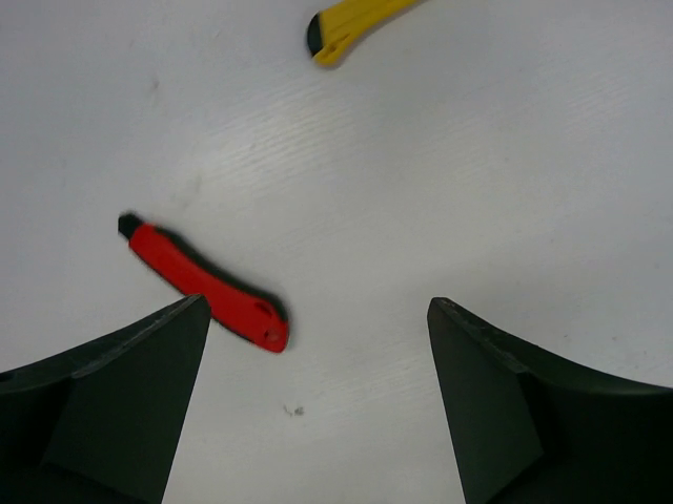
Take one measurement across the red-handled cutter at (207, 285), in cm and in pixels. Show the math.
Real size ≈ 15.3 cm
Endpoints: (119, 229), (287, 335)
Size in pixels = √((287 − 119)² + (335 − 229)²) = 199 px
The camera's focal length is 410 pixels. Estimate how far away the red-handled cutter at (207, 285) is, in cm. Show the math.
Distance from the camera = focal length × real size ÷ size in pixels = 410 × 15.3 ÷ 199 = 31.5 cm
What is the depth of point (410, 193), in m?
0.300
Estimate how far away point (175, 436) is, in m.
0.121
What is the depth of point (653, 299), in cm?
29.7
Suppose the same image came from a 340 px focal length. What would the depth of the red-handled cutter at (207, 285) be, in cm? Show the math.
Distance from the camera = focal length × real size ÷ size in pixels = 340 × 15.3 ÷ 199 = 26.1 cm
